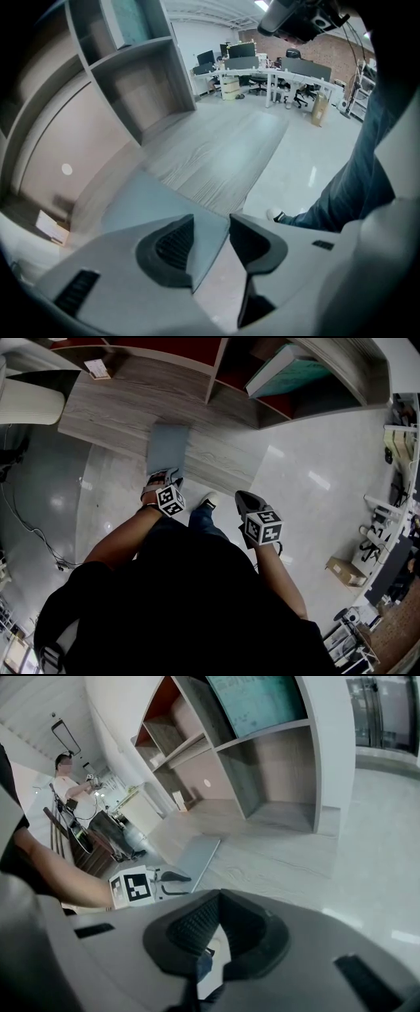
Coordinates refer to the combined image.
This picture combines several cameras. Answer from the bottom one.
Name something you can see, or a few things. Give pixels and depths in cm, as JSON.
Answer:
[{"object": "notebook", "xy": [196, 854], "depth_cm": 45.3}]

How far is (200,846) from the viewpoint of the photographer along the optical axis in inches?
18.80

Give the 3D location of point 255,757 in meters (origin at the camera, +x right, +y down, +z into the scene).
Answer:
(0.156, -0.299, 0.334)

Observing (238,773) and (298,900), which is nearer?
(298,900)

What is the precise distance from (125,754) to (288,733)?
192.1 cm

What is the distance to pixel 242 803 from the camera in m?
0.413

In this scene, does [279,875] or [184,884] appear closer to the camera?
[279,875]

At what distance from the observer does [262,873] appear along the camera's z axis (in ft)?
0.942

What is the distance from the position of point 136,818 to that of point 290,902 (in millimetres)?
1448

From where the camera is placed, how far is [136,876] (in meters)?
0.229

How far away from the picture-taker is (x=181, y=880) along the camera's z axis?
1.169ft

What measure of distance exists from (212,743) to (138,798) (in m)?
1.187

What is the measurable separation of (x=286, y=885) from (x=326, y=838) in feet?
0.567

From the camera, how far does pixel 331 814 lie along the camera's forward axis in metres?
0.260

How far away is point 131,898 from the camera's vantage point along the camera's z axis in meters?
0.197

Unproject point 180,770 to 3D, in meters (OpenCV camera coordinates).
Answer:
(-0.201, -0.484, 0.700)

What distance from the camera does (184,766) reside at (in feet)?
2.111
